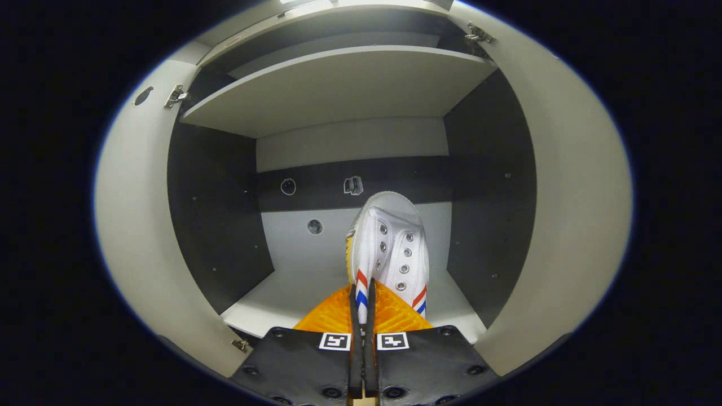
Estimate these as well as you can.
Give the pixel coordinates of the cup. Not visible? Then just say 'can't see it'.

can't see it

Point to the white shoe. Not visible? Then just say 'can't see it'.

(390,248)

